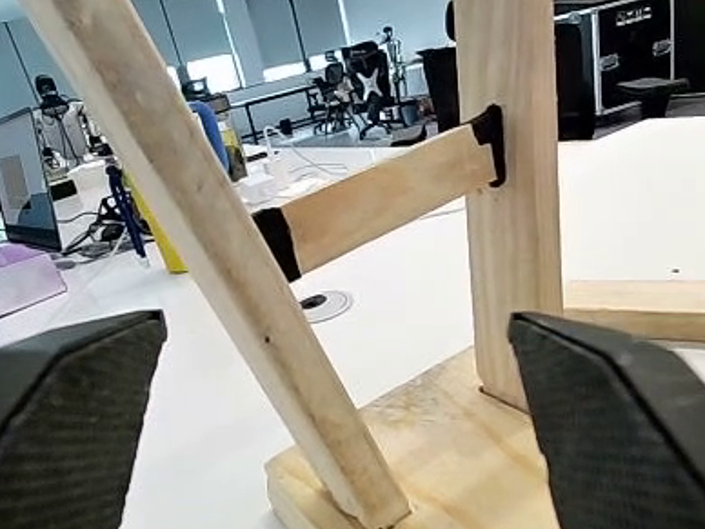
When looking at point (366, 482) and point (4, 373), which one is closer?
point (4, 373)

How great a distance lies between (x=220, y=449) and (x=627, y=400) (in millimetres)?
268

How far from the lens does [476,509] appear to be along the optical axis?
19.0cm

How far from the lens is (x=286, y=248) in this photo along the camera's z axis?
0.18 metres

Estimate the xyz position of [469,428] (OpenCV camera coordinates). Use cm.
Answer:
(4.9, 7.0, 23.2)

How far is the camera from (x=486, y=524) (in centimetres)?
18.4

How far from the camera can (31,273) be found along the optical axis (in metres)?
0.68

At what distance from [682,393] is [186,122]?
12.6cm

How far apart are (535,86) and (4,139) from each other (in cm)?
109.8

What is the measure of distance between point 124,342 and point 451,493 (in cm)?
15.6

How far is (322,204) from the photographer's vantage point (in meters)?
0.18

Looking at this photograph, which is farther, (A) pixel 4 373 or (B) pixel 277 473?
(B) pixel 277 473

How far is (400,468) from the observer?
0.716ft

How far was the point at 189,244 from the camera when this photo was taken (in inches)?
6.16

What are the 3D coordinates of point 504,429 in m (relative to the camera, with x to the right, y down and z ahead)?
(0.063, 0.069, 0.228)

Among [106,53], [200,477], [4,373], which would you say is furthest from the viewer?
[200,477]

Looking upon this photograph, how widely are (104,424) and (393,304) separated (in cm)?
35.6

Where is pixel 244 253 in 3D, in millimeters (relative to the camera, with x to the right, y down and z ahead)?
(-31, -3, 156)

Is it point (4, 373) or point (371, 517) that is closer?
point (4, 373)

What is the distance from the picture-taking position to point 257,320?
0.528 ft

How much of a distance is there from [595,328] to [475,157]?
14.9cm

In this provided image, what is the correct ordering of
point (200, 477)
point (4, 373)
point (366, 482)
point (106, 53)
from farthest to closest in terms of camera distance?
point (200, 477) → point (366, 482) → point (106, 53) → point (4, 373)

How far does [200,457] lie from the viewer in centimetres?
29.3
